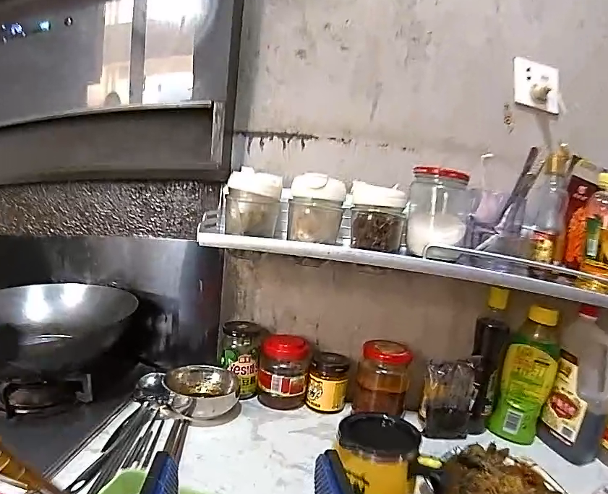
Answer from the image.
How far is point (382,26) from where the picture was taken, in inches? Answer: approx. 27.6in
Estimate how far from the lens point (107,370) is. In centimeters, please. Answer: approx. 73.8cm
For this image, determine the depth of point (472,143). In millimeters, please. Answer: approx. 708mm
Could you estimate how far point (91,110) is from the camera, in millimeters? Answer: approx. 710mm
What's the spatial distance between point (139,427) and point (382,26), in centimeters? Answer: approx. 76.7cm
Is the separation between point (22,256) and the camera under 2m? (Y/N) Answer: Y
